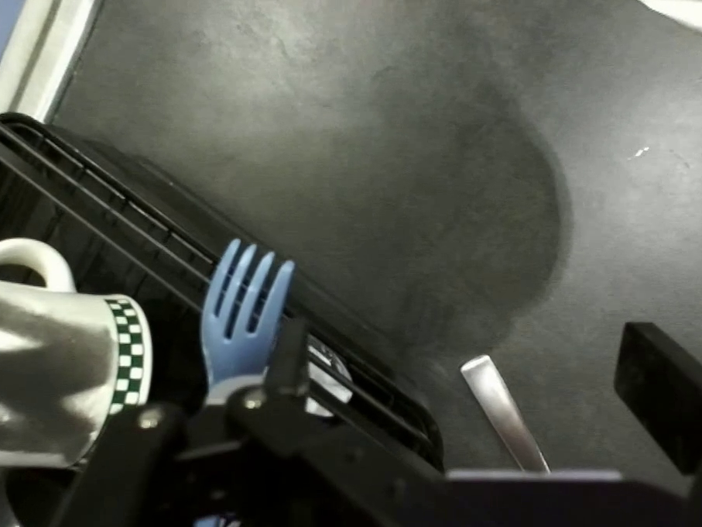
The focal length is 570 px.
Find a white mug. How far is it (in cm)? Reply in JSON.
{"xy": [10, 361], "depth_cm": 21.7}
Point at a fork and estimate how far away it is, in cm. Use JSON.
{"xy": [234, 353], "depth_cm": 19.7}
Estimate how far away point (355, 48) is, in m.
0.297
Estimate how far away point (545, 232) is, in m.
0.290
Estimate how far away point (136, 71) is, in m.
0.325
